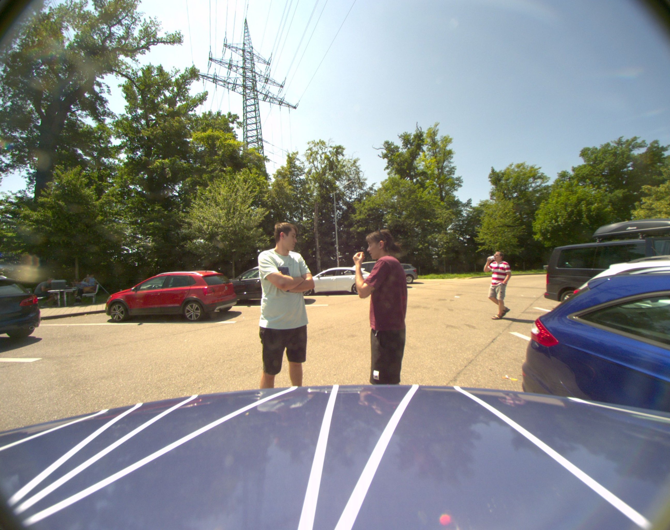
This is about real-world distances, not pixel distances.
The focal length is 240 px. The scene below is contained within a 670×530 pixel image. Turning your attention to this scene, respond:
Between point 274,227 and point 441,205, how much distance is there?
2124 cm

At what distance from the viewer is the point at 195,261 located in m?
20.4

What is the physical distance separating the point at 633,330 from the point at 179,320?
9.53m

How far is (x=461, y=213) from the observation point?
37.6 m

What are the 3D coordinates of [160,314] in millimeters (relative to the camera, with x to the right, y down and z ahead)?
(-5142, 1355, 6894)

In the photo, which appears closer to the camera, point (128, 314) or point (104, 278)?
point (128, 314)

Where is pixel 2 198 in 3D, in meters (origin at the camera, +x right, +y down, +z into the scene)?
(-25.10, -5.21, 17.70)

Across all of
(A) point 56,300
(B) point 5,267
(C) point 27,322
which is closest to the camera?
(C) point 27,322

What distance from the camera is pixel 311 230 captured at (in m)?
28.0

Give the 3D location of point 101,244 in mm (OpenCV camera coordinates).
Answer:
(-12564, -1204, 12578)

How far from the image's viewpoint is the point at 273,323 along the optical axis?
2.06m

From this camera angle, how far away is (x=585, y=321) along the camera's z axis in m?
1.61

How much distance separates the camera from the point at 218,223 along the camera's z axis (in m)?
14.9

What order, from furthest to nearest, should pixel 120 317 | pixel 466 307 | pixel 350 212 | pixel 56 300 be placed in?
pixel 350 212
pixel 56 300
pixel 466 307
pixel 120 317

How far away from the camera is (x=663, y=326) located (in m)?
1.23

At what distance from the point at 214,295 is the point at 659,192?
2428 cm

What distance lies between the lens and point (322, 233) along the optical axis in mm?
27519

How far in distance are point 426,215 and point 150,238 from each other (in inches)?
1120

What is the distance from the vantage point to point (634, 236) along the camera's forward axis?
5441 mm

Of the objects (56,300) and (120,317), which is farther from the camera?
(56,300)

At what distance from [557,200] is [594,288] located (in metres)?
30.1

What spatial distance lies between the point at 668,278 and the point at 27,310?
11.6 metres

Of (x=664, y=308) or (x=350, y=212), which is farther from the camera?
(x=350, y=212)
